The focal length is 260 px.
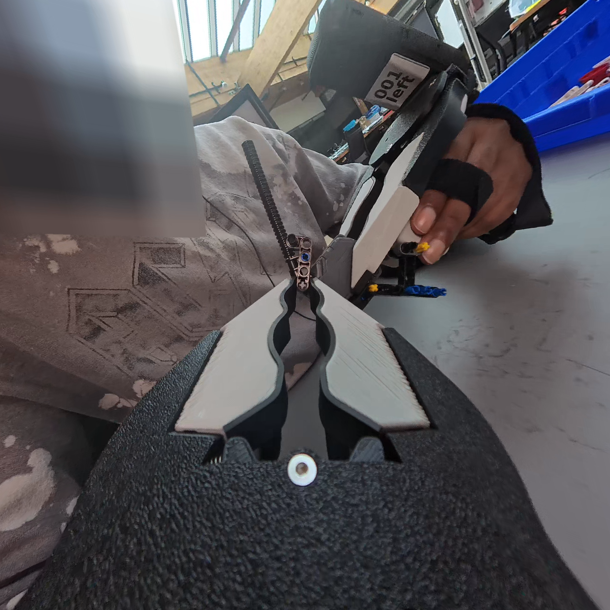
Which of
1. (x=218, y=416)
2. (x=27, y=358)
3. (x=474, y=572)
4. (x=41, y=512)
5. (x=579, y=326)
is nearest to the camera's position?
(x=474, y=572)

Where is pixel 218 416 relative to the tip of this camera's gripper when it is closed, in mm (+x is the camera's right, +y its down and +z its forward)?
(-22, 43, -87)

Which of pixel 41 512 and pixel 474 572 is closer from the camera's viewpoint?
pixel 474 572

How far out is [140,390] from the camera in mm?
242

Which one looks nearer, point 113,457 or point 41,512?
point 113,457

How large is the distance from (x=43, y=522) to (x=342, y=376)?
9.84 inches

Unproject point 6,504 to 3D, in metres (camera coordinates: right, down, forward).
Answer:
(-0.194, 0.130, 0.167)

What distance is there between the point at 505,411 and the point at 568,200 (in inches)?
9.10

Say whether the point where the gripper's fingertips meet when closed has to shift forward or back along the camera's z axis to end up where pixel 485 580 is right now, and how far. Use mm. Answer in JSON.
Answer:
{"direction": "back", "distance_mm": 114}

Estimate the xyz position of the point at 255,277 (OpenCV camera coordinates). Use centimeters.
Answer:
(-5.8, -3.2, 29.8)

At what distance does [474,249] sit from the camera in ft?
0.91

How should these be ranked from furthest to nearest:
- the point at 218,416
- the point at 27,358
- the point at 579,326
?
1. the point at 27,358
2. the point at 579,326
3. the point at 218,416

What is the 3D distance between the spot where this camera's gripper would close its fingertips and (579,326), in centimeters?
16.8

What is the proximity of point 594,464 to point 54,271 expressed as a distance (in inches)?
14.68

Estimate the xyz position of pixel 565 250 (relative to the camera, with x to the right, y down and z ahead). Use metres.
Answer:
(0.204, -0.043, 0.201)

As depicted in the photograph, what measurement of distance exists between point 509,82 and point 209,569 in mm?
593

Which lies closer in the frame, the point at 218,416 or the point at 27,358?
the point at 218,416

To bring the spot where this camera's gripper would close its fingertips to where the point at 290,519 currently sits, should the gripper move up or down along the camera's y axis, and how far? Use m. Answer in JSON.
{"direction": "down", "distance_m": 0.052}

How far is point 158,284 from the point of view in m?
0.25

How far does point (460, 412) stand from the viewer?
0.07 meters

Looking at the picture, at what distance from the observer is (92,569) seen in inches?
1.56

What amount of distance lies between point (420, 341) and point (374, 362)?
166 mm

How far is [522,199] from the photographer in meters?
0.19

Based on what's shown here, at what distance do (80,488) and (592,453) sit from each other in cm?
33.3

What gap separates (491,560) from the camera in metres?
0.04

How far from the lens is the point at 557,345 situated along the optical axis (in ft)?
0.50

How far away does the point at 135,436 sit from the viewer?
0.06 m
